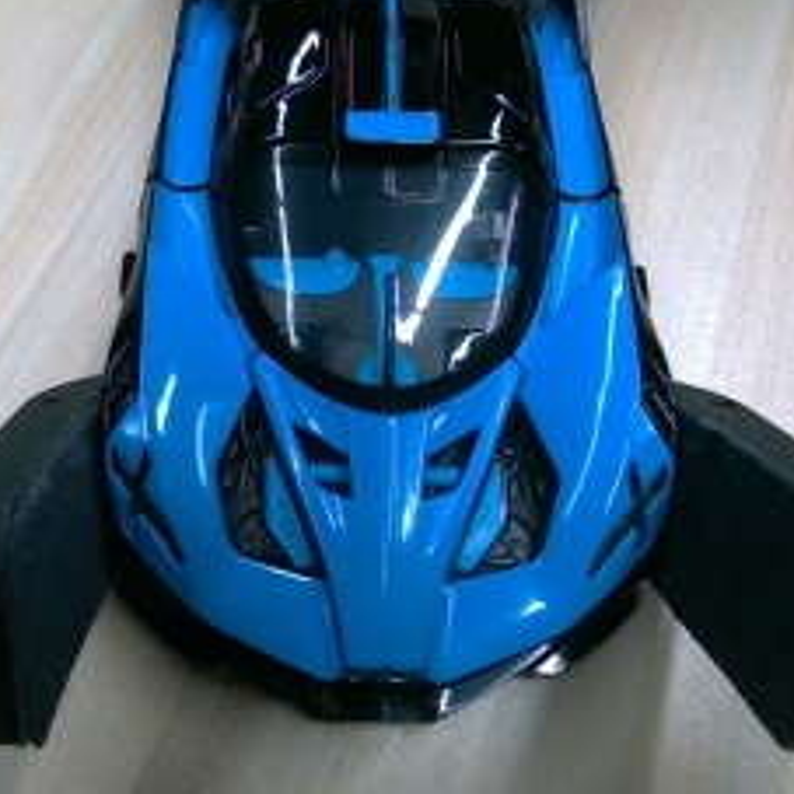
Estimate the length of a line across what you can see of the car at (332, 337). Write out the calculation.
True span ≈ 6.0 cm
Endpoints: (113, 337), (655, 337)
Span in the image = 655 - 113 = 542 px
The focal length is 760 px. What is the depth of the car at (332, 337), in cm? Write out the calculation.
Depth = focal length * true span / span in the image = 760 * 6.0 / 542 = 8.4 cm
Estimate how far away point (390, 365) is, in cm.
8.1
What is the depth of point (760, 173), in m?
0.13
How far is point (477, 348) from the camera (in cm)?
8.2
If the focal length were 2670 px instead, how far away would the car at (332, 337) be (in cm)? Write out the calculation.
Depth = focal length * true span / span in the image = 2670 * 6.0 / 542 = 29.6 cm
